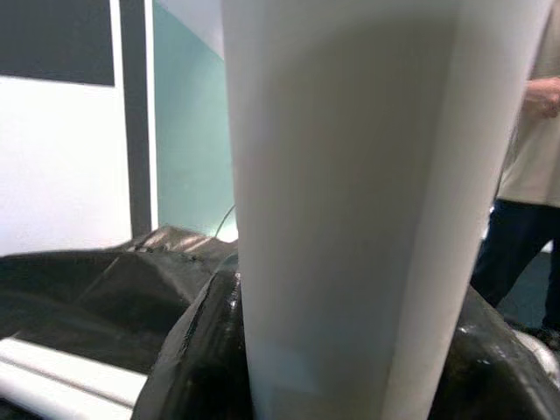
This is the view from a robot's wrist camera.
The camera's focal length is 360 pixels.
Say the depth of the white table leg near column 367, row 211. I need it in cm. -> It's roughly 5.1 cm from the lens.
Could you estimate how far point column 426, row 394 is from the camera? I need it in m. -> The camera is 0.060 m from point column 426, row 394.
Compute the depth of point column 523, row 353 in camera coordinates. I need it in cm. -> Roughly 6.0 cm.
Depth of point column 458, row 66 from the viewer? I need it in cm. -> Approximately 4.4 cm.
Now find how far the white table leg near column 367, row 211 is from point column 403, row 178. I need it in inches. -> Best guess: 0.3 in.
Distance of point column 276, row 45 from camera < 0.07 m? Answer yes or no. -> Yes.
